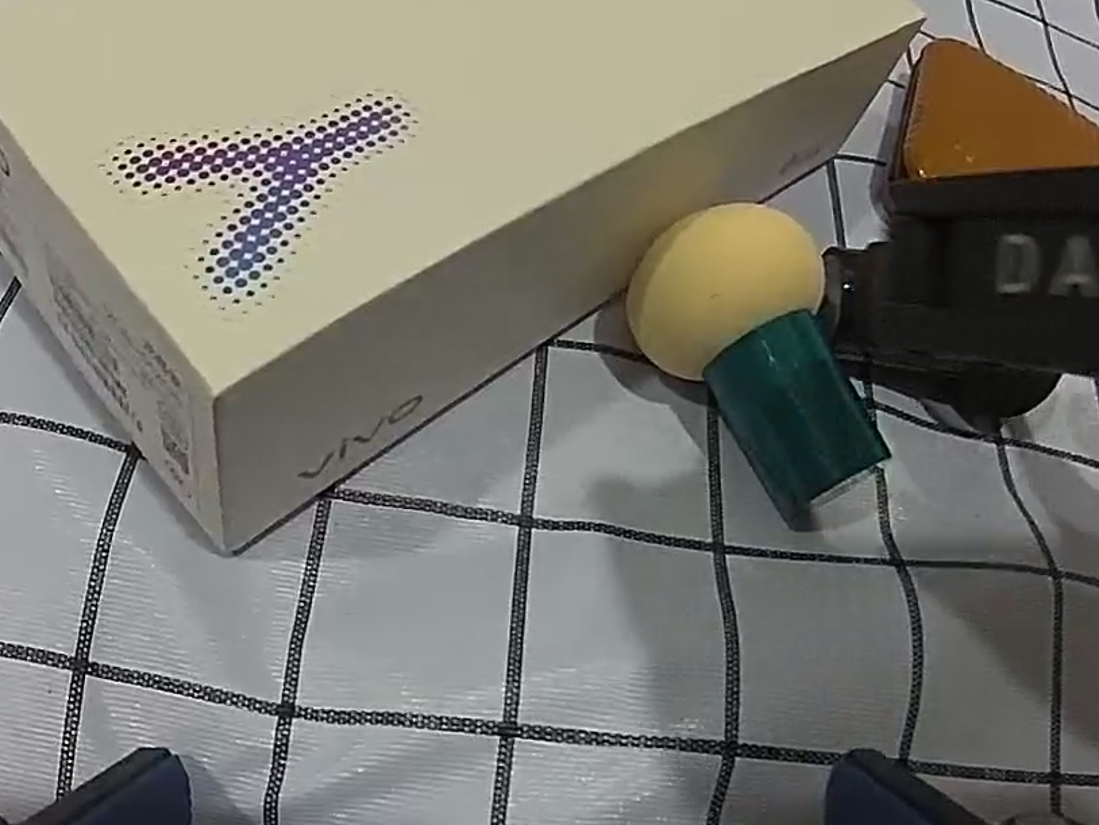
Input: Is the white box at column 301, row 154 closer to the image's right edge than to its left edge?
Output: No
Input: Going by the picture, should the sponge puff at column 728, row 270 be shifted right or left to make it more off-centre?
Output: Right
